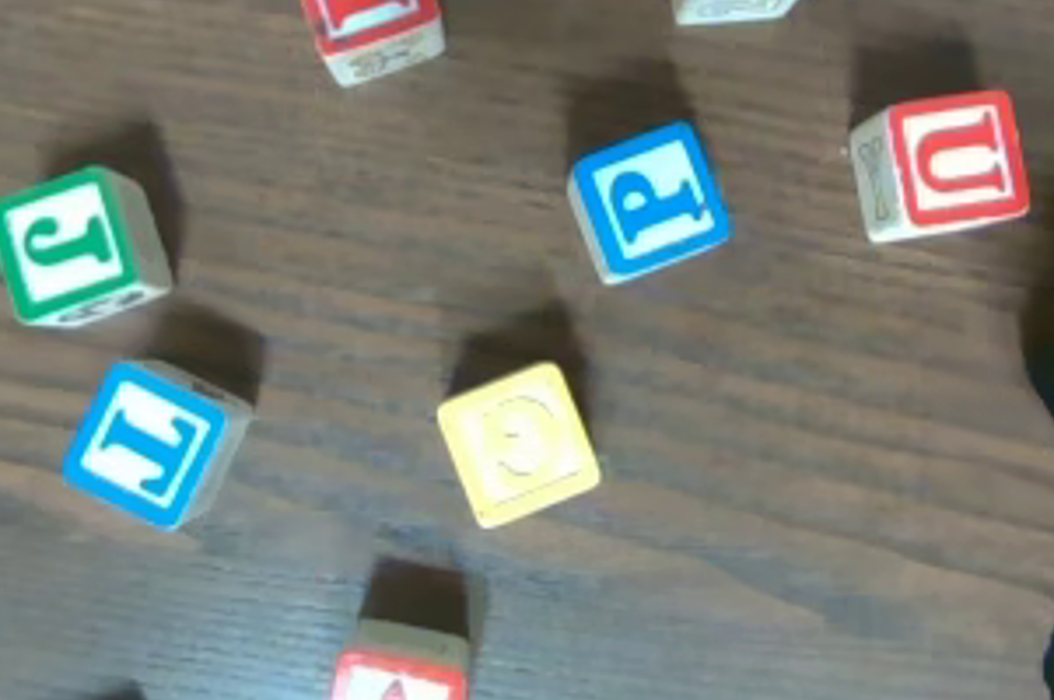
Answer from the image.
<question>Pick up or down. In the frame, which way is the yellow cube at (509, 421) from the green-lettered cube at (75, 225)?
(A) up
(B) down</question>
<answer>B</answer>
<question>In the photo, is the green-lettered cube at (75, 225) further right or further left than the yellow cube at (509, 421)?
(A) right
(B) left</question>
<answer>B</answer>
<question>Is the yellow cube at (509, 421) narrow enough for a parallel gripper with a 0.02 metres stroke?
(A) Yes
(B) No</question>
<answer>B</answer>
